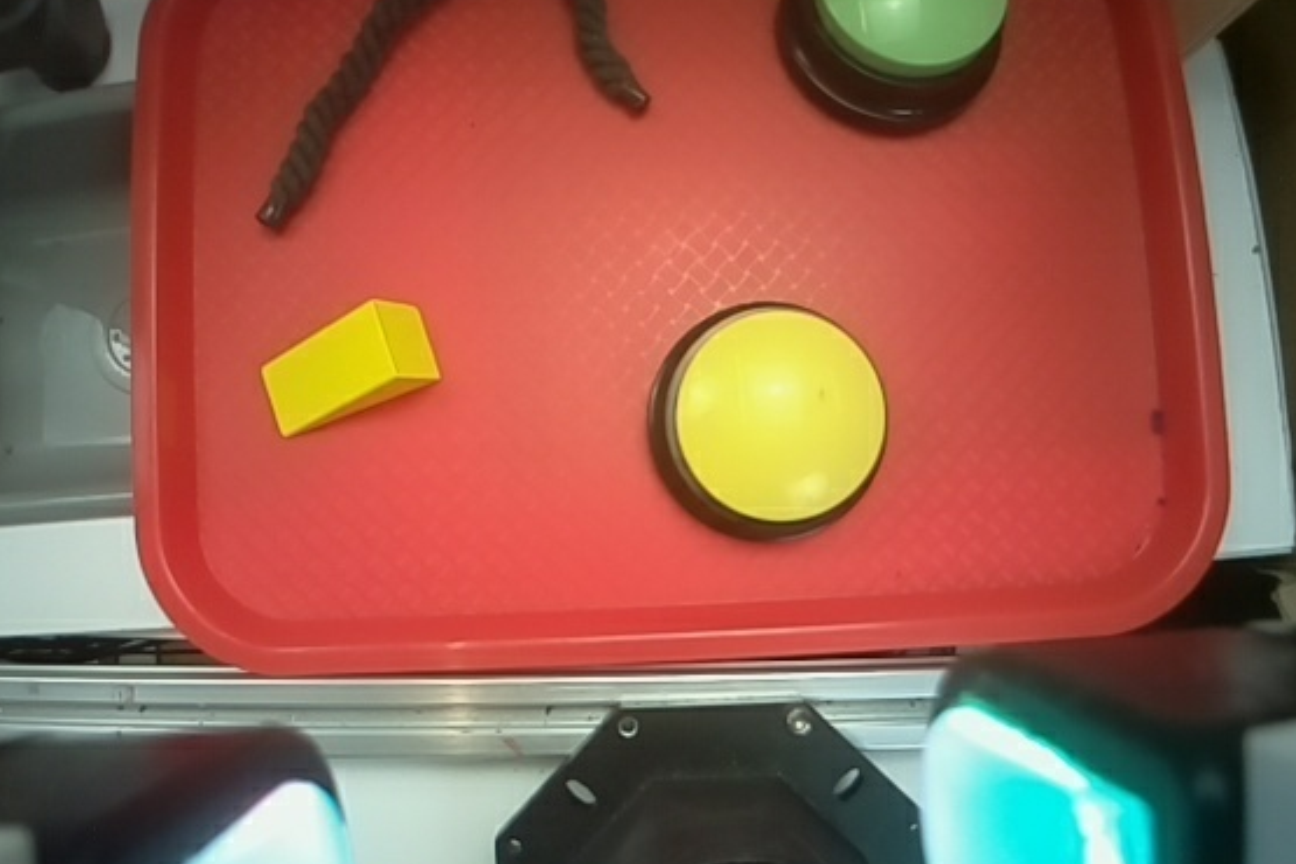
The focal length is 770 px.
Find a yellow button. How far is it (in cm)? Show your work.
Pixel: (771, 419)
Opposite edges: (778, 307), (778, 521)
Span in pixels = 521 - 307 = 214 px
True span ≈ 7.7 cm
Depth = focal length × true span / span in pixels = 770 × 7.7 / 214 = 27.7 cm
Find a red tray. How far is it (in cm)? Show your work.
Pixel: (633, 556)
Opposite edges: (135, 303), (1211, 294)
Span in pixels = √((1211 - 135)² + (303 - 294)²) = 1076 px
True span ≈ 43.2 cm
Depth = focal length × true span / span in pixels = 770 × 43.2 / 1076 = 30.9 cm
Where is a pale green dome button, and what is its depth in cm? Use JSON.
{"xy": [900, 1], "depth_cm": 28.0}
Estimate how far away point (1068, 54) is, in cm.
31.4
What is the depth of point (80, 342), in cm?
31.6
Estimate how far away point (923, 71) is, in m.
0.288
